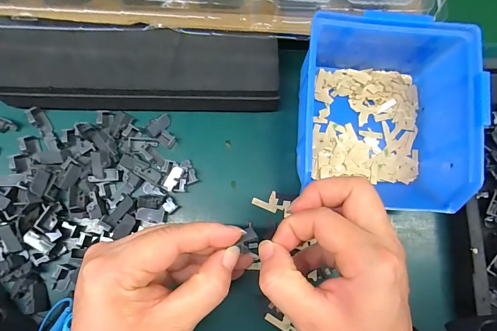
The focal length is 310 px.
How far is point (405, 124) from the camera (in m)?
0.208
